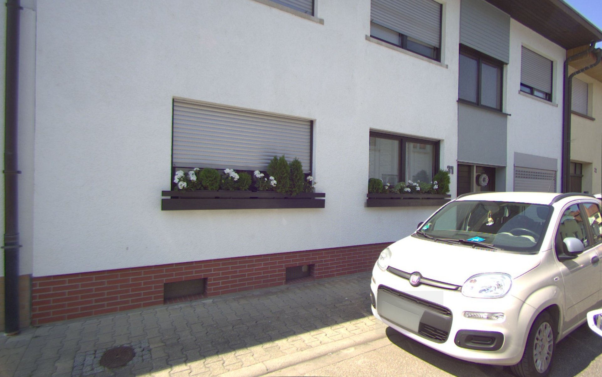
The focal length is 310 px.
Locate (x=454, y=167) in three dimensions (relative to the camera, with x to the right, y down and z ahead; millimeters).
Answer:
(3423, -509, 6991)

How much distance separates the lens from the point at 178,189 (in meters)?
3.86

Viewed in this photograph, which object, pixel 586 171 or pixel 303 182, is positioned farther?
pixel 586 171

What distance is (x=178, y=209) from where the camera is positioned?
12.9ft

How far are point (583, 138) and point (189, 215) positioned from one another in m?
13.6

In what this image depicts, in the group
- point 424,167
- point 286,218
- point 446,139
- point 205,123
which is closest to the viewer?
point 205,123

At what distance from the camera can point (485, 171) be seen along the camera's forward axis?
822 centimetres

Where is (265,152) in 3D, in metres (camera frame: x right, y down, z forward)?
(-0.58, -0.56, 4.75)

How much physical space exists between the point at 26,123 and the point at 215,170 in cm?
216

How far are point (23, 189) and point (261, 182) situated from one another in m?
2.63

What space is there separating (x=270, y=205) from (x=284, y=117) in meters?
1.38

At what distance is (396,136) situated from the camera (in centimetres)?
615

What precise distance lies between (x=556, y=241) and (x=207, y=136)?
411 centimetres

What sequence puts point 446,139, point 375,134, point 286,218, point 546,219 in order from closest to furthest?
point 546,219
point 286,218
point 375,134
point 446,139

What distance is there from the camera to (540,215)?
10.2ft

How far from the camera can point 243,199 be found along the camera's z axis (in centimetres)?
434

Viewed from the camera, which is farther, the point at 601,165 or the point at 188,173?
the point at 601,165

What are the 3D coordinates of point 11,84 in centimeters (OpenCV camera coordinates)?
(-295, -103, 312)

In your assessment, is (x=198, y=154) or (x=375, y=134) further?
(x=375, y=134)

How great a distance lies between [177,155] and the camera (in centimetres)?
409

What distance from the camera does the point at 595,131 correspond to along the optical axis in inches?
455

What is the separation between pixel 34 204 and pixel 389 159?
5798 millimetres

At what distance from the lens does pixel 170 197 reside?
3.92 m
